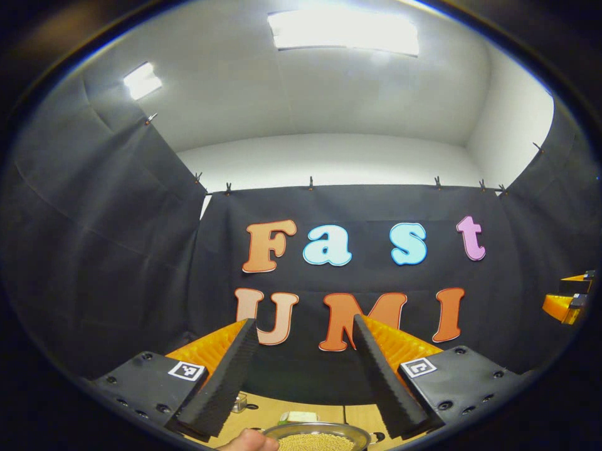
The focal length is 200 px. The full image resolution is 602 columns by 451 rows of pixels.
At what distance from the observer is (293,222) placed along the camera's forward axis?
956 millimetres

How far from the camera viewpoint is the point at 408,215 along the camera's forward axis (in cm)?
83.1

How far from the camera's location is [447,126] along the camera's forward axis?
1687 mm

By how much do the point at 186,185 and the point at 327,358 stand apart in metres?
1.21

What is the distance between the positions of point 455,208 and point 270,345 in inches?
44.39

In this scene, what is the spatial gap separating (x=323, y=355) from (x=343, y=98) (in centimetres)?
246.3

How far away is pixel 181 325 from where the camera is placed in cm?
69.2

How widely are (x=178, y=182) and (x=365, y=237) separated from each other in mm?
1016

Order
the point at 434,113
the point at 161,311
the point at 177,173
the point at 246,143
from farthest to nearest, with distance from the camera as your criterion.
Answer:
the point at 246,143 → the point at 434,113 → the point at 177,173 → the point at 161,311

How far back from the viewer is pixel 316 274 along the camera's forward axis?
79.2 centimetres

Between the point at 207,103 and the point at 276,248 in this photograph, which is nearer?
the point at 276,248

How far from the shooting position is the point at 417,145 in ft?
6.31

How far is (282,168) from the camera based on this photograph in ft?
6.70

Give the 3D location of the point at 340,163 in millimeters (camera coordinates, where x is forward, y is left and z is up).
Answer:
(1958, -418, 734)

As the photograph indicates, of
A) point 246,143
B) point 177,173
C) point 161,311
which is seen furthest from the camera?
point 246,143

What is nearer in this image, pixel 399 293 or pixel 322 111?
pixel 399 293

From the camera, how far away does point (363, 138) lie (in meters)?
2.11

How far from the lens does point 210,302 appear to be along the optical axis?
814mm

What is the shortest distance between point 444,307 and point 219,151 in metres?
2.95

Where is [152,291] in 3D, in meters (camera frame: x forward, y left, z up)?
(0.612, 0.619, -0.313)

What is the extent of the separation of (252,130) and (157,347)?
2.70 metres

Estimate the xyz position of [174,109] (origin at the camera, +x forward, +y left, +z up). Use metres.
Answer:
(1.738, 1.626, 1.708)

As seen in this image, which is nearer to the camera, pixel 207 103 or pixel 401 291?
pixel 401 291
